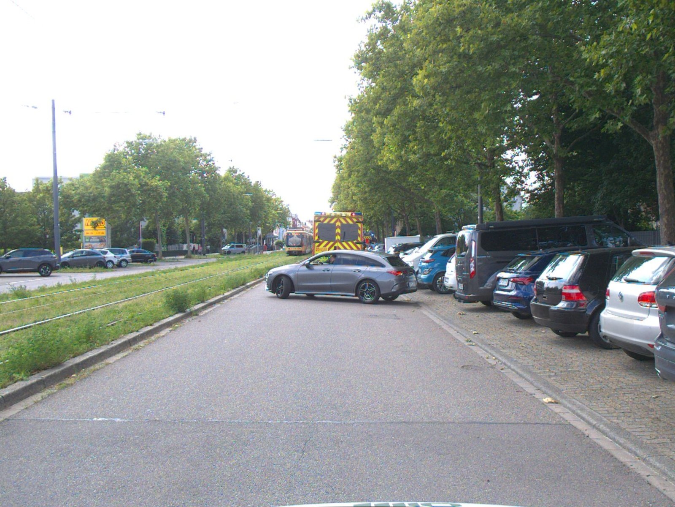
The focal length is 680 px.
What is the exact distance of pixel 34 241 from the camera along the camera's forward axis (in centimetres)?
5840

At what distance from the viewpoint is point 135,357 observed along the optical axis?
31.3 ft

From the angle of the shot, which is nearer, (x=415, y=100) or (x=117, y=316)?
(x=117, y=316)

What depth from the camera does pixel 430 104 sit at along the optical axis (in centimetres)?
2047

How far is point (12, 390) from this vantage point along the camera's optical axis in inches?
269

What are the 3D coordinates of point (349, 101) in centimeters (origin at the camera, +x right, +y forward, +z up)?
(39, 2210, 471)

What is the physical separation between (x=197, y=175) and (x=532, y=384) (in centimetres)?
7400

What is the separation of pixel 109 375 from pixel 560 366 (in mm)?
5570

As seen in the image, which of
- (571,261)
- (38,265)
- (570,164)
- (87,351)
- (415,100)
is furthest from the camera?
(38,265)

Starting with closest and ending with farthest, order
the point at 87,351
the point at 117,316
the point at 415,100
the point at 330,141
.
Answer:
the point at 87,351 < the point at 117,316 < the point at 415,100 < the point at 330,141

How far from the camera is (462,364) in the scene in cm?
923

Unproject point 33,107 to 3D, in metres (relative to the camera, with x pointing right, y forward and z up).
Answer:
(-9.21, 21.10, 4.20)

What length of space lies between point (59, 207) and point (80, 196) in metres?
2.26

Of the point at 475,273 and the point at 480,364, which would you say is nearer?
the point at 480,364

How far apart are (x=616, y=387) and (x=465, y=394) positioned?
168 cm

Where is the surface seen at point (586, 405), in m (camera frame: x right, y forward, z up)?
(2.47, 6.65, -1.44)

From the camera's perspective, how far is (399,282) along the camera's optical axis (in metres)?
18.8

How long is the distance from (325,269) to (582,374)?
12.0 metres

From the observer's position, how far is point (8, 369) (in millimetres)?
7782

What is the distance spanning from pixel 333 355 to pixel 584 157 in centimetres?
2900

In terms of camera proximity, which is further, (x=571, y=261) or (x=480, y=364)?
(x=571, y=261)

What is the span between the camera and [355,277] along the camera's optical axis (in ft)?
63.2

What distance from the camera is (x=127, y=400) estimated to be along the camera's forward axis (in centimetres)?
692
